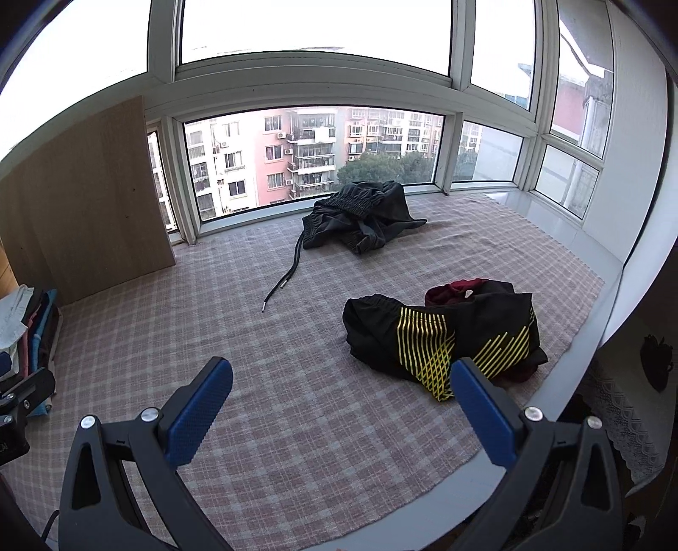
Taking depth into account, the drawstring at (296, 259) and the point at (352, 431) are 36.9 centimetres apart.
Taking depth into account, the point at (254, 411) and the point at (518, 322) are 40.1 centimetres apart.
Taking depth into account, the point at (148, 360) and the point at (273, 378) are 23.2 centimetres apart.
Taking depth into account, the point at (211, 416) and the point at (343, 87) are 68.9 centimetres apart.
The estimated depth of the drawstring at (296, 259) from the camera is 55.2 centimetres.
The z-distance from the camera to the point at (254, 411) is 30.5 centimetres.
